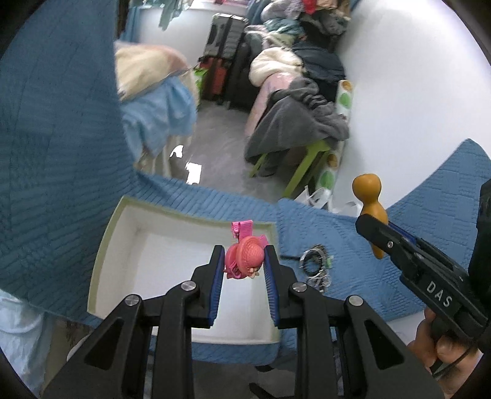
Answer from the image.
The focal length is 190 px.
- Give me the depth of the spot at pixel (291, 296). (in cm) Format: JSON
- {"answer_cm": 7.6}
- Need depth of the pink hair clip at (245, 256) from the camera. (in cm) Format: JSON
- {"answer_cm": 11.1}
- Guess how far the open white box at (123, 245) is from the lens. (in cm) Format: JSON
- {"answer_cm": 26.6}
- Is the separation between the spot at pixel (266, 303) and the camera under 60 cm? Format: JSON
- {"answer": true}
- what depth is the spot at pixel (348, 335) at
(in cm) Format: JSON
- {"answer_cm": 5.2}
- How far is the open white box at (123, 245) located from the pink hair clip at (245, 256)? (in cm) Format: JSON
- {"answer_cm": 26.0}
